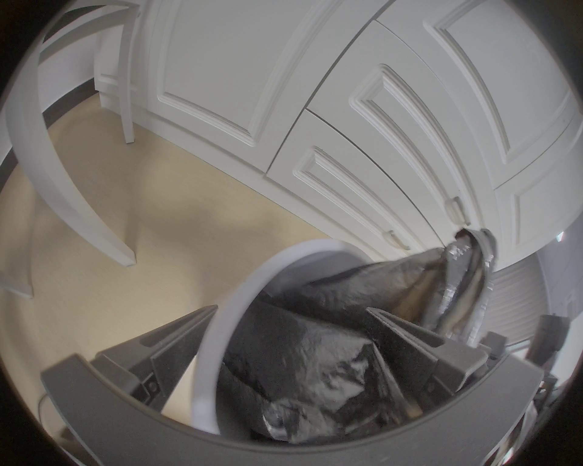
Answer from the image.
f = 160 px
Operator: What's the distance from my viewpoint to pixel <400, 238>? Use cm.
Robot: 39.3 cm
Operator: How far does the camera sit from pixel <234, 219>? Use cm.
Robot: 37.2 cm
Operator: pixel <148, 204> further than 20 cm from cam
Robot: Yes
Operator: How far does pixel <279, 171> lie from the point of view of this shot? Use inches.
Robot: 13.7 in
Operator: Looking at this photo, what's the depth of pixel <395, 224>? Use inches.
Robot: 14.2 in
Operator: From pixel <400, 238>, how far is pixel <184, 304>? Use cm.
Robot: 54.7 cm
